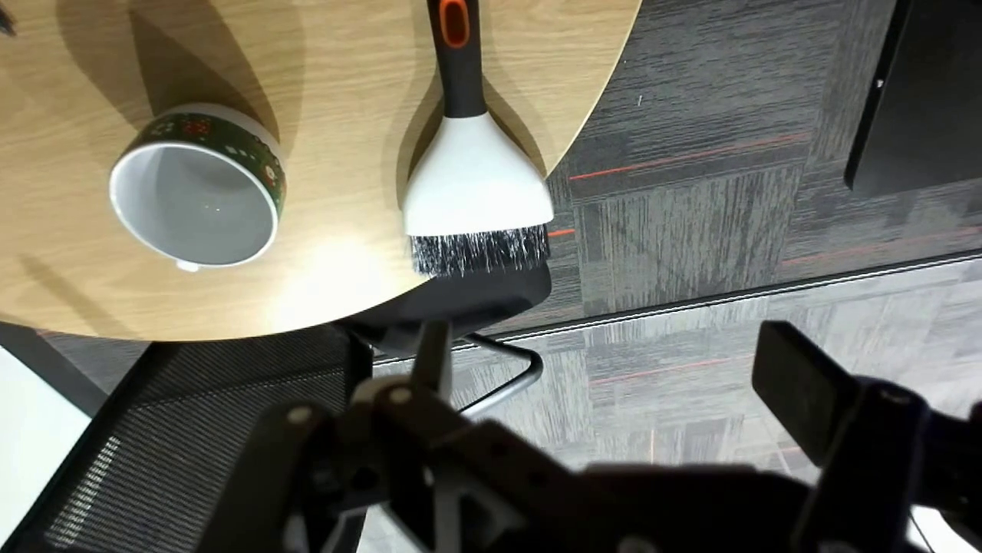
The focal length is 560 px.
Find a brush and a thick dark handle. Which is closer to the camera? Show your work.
Brush: at (479, 202), depth ≈ 52.4 cm
Thick dark handle: at (462, 75), depth ≈ 43.6 cm
Comparison: 43.6 < 52.4
Answer: thick dark handle
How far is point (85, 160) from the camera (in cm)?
50.2
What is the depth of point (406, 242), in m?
0.591
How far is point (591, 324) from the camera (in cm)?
193.6
